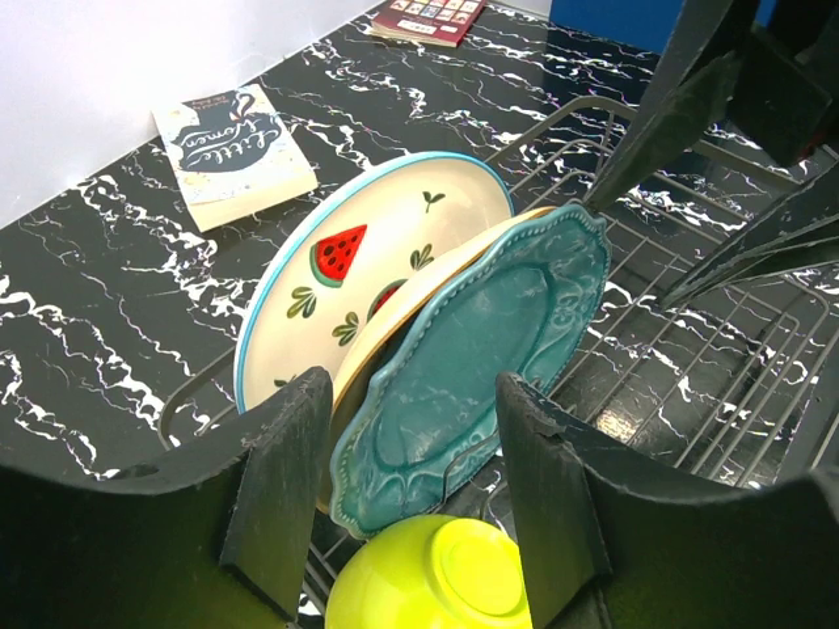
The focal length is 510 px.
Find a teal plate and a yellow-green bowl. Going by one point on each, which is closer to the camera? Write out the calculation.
Teal plate: at (517, 313), depth ≈ 26.5 cm
Yellow-green bowl: at (438, 570), depth ≈ 21.8 cm
Depths: 21.8 < 26.5
Closer to the camera: yellow-green bowl
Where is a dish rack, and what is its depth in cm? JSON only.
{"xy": [700, 383], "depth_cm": 38.5}
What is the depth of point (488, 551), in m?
0.236
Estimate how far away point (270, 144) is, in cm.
54.8
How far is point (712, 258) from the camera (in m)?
0.198
